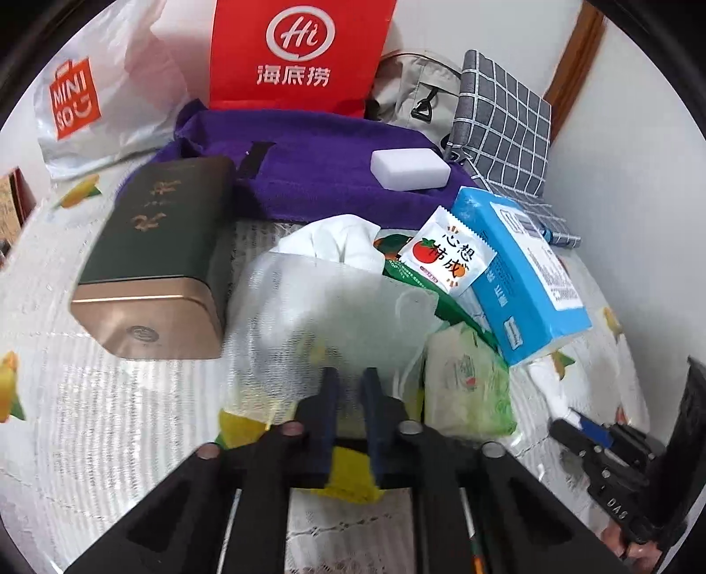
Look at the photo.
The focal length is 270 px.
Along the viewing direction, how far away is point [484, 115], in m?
0.284
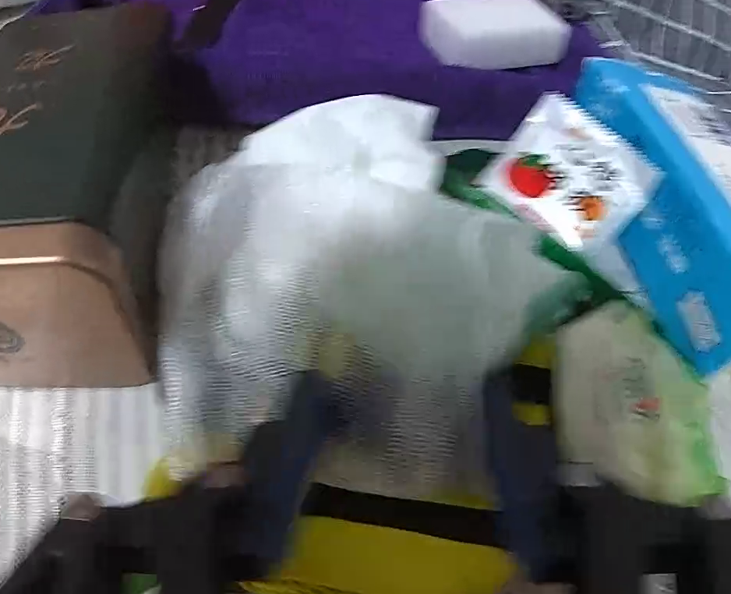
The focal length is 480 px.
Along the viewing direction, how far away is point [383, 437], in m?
0.114
